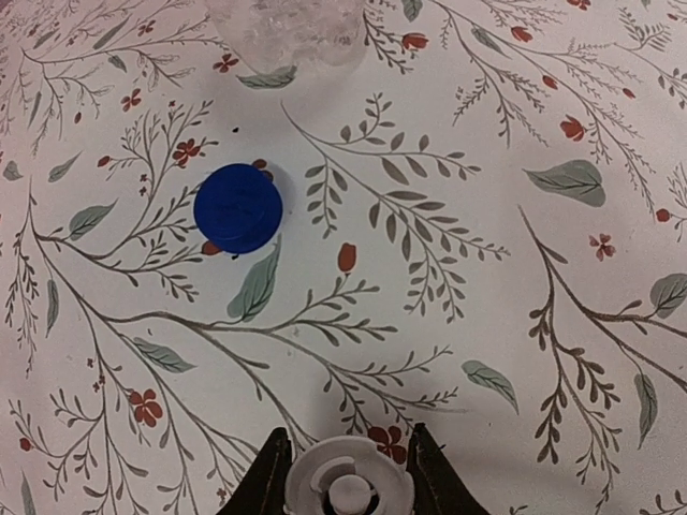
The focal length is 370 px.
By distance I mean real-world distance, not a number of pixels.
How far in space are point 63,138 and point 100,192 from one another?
6.0 centimetres

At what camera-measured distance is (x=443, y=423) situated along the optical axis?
0.338 feet

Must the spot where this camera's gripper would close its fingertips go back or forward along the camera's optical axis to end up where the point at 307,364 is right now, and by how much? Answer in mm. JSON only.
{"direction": "forward", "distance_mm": 20}

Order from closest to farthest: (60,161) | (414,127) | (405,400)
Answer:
(405,400) < (414,127) < (60,161)

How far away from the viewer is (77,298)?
0.13m

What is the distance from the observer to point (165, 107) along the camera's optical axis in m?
0.15

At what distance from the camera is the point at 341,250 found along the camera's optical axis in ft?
0.40

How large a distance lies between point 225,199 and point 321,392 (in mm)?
71

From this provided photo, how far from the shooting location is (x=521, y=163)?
0.398 ft

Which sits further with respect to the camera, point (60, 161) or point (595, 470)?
point (60, 161)

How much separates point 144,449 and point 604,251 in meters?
0.18

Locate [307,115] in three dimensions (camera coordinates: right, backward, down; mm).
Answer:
(-15, -137, -55)

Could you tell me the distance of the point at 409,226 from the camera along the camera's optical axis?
120 mm

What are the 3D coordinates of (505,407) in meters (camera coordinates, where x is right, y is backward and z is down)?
(0.051, -0.102, 0.048)

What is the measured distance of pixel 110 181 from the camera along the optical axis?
5.61 inches

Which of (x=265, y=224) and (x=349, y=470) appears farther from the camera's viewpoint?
(x=265, y=224)

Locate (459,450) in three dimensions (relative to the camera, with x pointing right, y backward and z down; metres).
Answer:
(0.036, -0.100, 0.061)

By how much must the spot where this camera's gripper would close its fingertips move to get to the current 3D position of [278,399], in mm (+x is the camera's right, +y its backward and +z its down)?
(-23, -18, -6)

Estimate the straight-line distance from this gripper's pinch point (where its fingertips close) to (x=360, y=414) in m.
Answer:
0.01

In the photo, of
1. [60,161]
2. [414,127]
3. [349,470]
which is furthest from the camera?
[60,161]

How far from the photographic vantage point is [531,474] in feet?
0.31

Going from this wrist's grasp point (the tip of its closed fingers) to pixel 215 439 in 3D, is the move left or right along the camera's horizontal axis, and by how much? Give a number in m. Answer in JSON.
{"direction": "left", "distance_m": 0.046}

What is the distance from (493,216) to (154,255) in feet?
0.41

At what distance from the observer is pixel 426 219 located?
12.0cm

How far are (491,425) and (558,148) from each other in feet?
0.34

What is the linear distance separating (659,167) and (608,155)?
2.9cm
